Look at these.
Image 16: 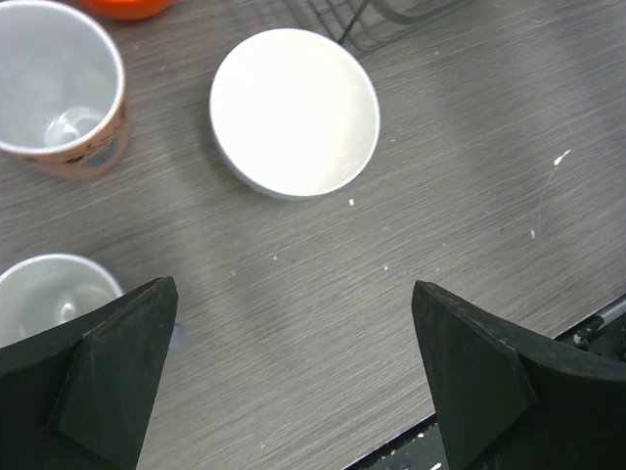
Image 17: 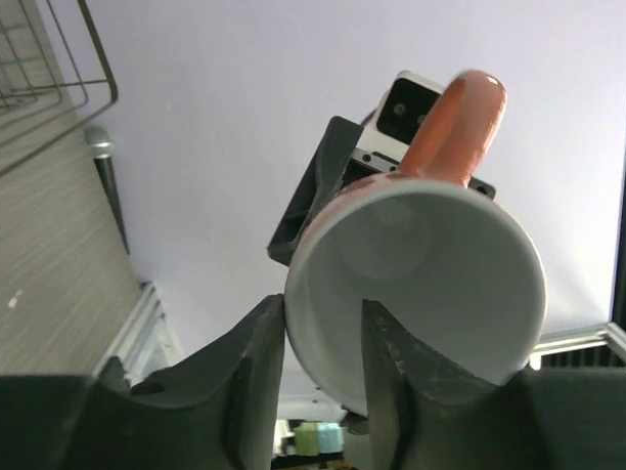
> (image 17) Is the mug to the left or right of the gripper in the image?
right
